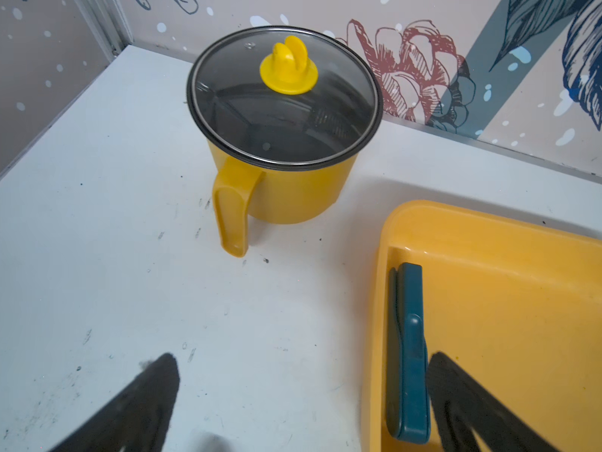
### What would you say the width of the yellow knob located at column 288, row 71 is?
40 mm

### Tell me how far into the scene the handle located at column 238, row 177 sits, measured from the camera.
189 mm

